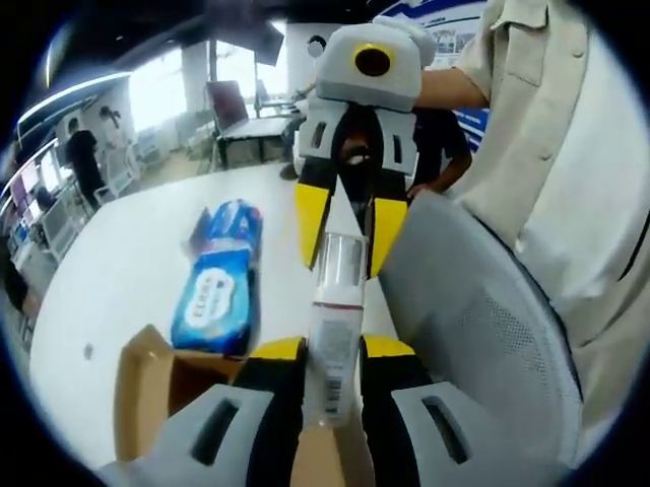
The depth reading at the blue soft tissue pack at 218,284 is 28.5 cm.
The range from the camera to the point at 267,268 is 36.0 cm.
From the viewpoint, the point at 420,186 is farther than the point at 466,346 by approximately 64.1 cm.
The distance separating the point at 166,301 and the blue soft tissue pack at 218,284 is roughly 13.5 cm.
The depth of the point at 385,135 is 13.6 cm.
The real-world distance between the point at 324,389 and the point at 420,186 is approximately 91.4 cm.
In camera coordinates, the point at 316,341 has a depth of 10.3 cm.
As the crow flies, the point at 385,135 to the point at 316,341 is 14.0 cm.
